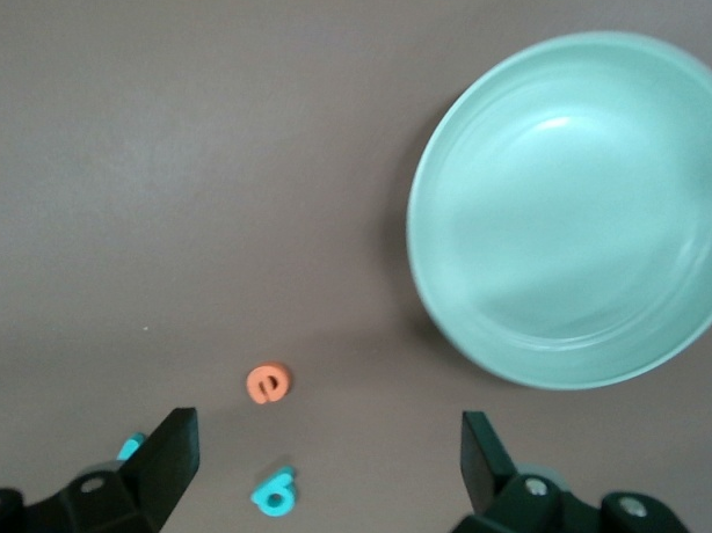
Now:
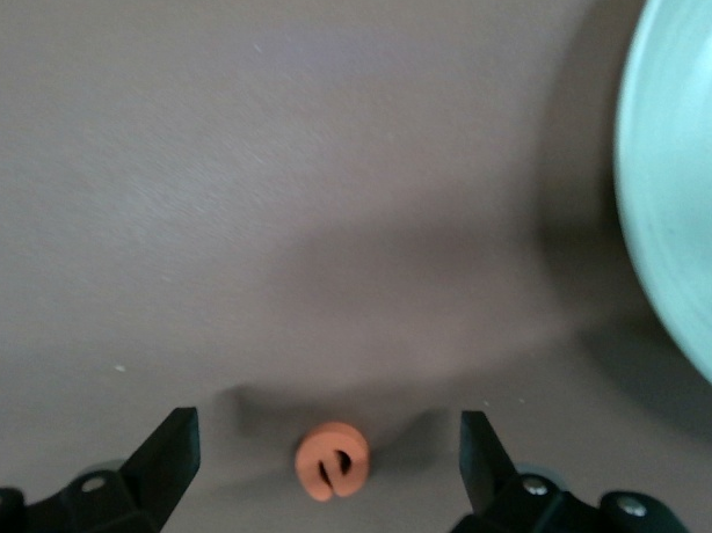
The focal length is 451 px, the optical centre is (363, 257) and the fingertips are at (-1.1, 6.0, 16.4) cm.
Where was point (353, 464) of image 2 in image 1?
[279, 383]
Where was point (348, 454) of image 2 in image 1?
[276, 378]
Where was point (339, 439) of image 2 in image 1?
[271, 370]
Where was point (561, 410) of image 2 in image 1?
[397, 357]
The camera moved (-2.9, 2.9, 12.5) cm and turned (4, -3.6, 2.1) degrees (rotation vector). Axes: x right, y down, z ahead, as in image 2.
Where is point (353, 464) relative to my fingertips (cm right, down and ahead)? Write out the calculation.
In image 1: (279, 383)
Lens distortion: small
With the camera's turn undone = (279, 383) rotated by (-4, 3.6, -2.1) degrees = (312, 419)
Parallax in y = 419 - 464 = -45 px
Pixels from centre = 419 - 257 = 162 px
Depth = (focal length × move down - pixels from centre × move ahead) / parallax = (451 × 2.9 - 162 × 12.5) / (-45) = (1307.9 - 2025) / (-45) = -717.1 / (-45) = 15.9 cm
Right of the camera = (x - centre x) × depth / focal length = (353 - 363) × 15.9 / 451 = -0.4 cm
Down from the camera = (y - centre y) × depth / focal length = (464 - 257) × 15.9 / 451 = 7.3 cm
From the fingertips = (right, down, depth) - fingertips = (-0.4, 7.3, 15.9) - (-1.1, 6.0, 16.4) = (0.7, 1.3, -0.5) cm
Between the fingers? maybe
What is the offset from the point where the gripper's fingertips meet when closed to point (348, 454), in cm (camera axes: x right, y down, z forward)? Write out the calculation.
In image 1: (276, 378)
Lens distortion: small
With the camera's turn undone = (276, 378) rotated by (-4, 3.6, -2.1) degrees = (309, 414)
Parallax in y = 414 - 454 = -40 px
Pixels from centre = 414 - 257 = 157 px
Depth = (focal length × move down - pixels from centre × move ahead) / parallax = (451 × 2.9 - 157 × 12.5) / (-40) = (1307.9 - 1962.5) / (-40) = -654.6 / (-40) = 16.4 cm
Right of the camera = (x - centre x) × depth / focal length = (348 - 363) × 16.4 / 451 = -0.5 cm
Down from the camera = (y - centre y) × depth / focal length = (454 - 257) × 16.4 / 451 = 7.2 cm
From the fingertips = (right, down, depth) - fingertips = (-0.5, 7.2, 16.4) - (-1.1, 6.0, 16.4) = (0.6, 1.2, 0.0) cm
Between the fingers? maybe
